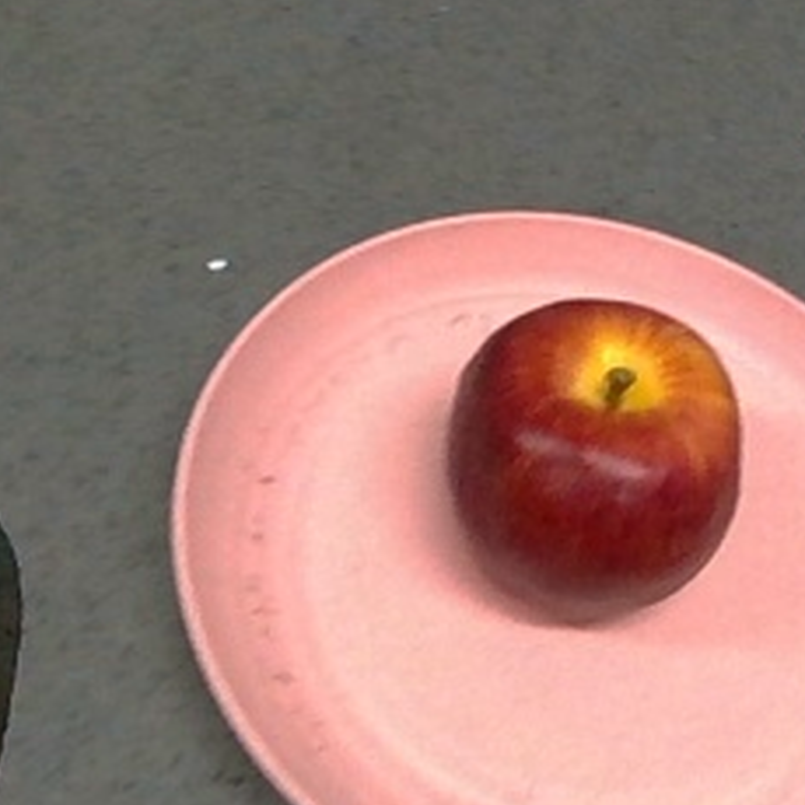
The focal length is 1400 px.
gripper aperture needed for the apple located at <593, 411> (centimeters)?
About 7.2 centimetres.
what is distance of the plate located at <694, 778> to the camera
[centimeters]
The depth is 36.0 centimetres.
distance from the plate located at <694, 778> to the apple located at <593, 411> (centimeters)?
Straight line: 10.3 centimetres.
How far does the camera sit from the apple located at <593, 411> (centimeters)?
Roughly 33.9 centimetres.
